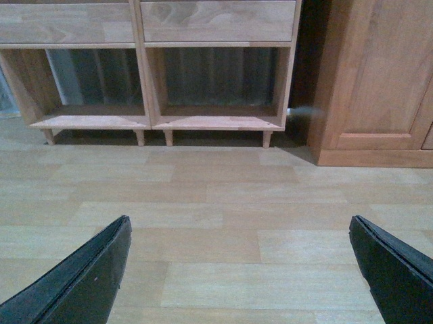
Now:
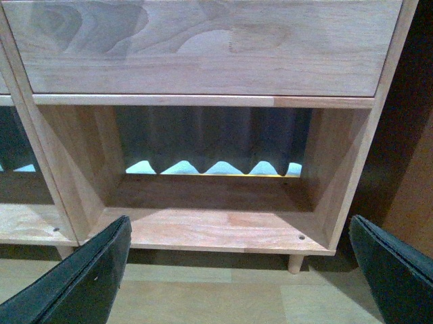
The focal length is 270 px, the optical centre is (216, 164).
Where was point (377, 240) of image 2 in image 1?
on the gripper
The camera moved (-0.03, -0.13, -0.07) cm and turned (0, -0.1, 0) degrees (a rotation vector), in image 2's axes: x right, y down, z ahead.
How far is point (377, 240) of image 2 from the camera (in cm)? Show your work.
In image 1: it moves with the camera, so can't triangulate
Depth by eye ~ 8.4 cm
